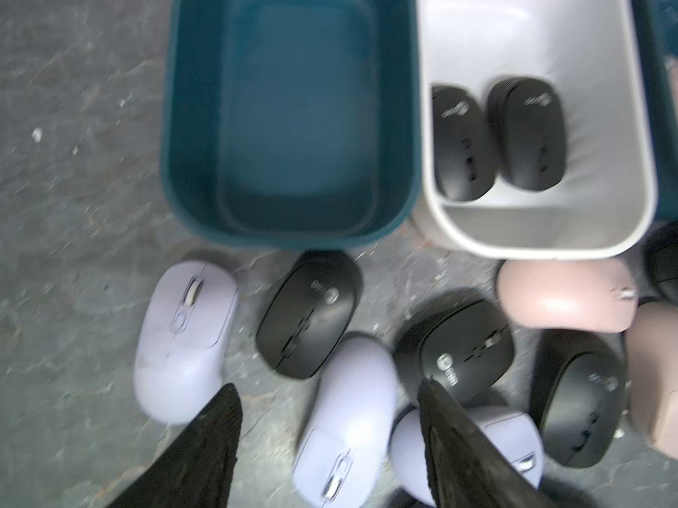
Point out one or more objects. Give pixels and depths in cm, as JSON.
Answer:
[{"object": "purple mouse", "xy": [343, 440], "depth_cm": 19.7}, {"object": "black mouse", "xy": [307, 315], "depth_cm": 20.6}]

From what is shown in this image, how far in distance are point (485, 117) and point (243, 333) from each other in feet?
0.897

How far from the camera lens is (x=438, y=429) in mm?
80

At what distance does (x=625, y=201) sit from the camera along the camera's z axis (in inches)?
8.32

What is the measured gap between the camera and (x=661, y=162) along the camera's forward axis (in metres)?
0.217

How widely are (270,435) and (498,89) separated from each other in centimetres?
33.0

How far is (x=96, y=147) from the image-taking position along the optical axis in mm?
230

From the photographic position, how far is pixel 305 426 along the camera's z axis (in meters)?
0.226

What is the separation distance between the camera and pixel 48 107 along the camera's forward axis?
0.230 metres

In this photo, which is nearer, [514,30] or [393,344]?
[393,344]

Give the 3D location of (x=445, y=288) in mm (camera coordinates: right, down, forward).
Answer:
(91, 27, 248)

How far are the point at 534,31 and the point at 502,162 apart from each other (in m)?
0.140

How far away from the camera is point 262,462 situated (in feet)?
0.722

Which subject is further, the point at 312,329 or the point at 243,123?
the point at 243,123

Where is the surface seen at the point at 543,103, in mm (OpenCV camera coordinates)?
(170, -118, 238)

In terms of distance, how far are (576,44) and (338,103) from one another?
0.214 metres

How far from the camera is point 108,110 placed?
234 mm

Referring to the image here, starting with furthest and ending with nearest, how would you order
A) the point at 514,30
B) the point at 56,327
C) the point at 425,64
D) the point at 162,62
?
the point at 514,30 > the point at 162,62 > the point at 56,327 > the point at 425,64
